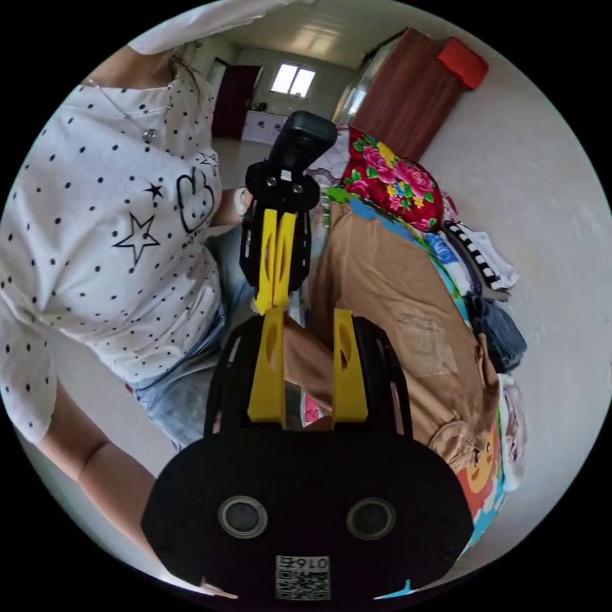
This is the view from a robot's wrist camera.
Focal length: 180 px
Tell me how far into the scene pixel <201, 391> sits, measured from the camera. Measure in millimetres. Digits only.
316
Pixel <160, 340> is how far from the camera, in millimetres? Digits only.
245
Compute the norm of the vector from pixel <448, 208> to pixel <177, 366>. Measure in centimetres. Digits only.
151.2
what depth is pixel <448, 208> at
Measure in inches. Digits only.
32.7
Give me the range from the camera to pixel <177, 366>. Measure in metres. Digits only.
0.318
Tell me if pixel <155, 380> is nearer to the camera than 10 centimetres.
No
